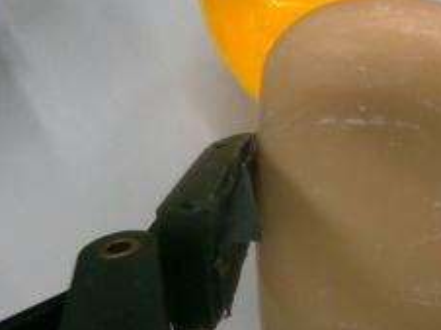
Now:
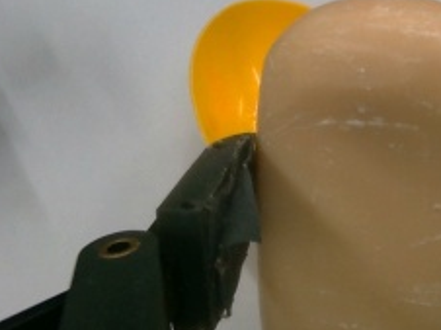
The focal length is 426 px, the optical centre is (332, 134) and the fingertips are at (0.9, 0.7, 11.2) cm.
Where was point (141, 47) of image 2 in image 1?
out of view
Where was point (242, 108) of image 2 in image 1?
[253, 27]
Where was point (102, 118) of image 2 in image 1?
[108, 49]
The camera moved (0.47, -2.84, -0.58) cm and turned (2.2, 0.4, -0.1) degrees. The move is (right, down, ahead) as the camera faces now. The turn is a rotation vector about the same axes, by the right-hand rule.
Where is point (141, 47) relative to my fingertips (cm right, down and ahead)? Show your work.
Match in image 1: out of view, so can't triangulate
Depth by eye: about 25.9 cm
Right of the camera = (x - centre x) * depth / focal length = (141 - 332) * 25.9 / 426 = -11.6 cm
Down from the camera = (y - centre y) * depth / focal length = (47 - 134) * 25.9 / 426 = -5.3 cm
Offset = (right, down, depth) - fingertips = (-11.6, -5.3, 25.9) - (0.9, 0.7, 11.2) = (-12.5, -6.0, 14.7) cm
Between the fingers? no
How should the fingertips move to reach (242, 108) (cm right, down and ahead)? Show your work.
Match in image 1: (253, 27)
Lens distortion: small
Corrected for the turn = (253, 27) rotated by (-2.2, -0.4, 0.1) degrees = (251, 44)
Disparity in y = 44 - 108 = -64 px
Pixels from centre = 44 - 134 = -90 px
Depth = (focal length * move down - pixels from centre * move ahead) / disparity = (426 * (-2.84) - (-90) * (-0.58)) / (-64) = (-1209.84 - 52.2) / (-64) = -1262.04 / (-64) = 19.7 cm
Right of the camera = (x - centre x) * depth / focal length = (242 - 332) * 19.7 / 426 = -4.2 cm
Down from the camera = (y - centre y) * depth / focal length = (108 - 134) * 19.7 / 426 = -1.2 cm
Offset = (right, down, depth) - fingertips = (-4.2, -1.2, 19.7) - (0.9, 0.7, 11.2) = (-5.1, -1.9, 8.5) cm
Between the fingers? no
